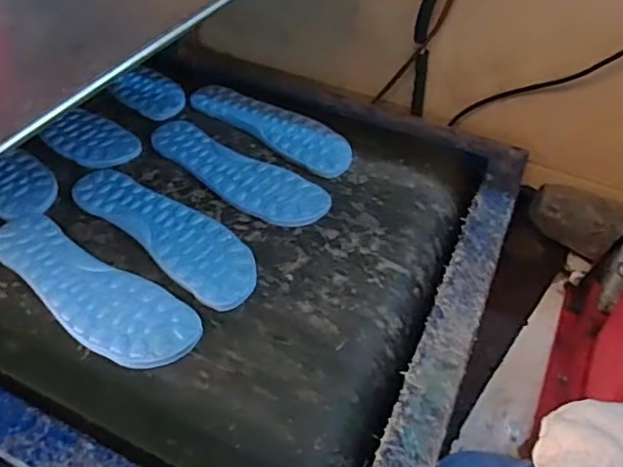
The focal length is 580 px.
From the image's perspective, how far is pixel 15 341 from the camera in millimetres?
527

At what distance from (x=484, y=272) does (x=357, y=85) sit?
34.3 centimetres

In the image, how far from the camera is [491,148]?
752 millimetres

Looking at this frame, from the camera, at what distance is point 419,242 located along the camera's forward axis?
0.647 m

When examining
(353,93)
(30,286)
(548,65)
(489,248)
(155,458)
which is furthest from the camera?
(353,93)

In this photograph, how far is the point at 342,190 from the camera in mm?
690

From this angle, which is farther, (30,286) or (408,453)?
(30,286)

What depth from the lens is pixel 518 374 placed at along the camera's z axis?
64.9 centimetres

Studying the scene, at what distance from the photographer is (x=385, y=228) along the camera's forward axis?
649 mm

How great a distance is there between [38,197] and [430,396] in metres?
0.465

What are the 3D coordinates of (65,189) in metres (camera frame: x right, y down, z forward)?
(-0.285, -0.051, 0.661)

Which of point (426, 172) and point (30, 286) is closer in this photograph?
point (30, 286)

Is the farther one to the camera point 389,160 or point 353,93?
point 353,93

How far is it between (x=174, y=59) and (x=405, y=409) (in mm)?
607

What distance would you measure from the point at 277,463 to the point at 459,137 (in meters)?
0.485

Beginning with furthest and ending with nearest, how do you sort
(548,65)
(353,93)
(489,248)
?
(353,93) > (548,65) > (489,248)

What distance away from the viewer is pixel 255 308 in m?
0.567

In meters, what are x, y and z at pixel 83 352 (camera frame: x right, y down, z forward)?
(-0.202, 0.105, 0.518)

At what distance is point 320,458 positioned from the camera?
1.572ft

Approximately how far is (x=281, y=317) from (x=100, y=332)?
0.542ft

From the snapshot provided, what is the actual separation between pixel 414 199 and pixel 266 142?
200 millimetres

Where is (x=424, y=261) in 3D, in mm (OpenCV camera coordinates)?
(122, 29, 637)

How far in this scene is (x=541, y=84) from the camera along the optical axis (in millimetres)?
718
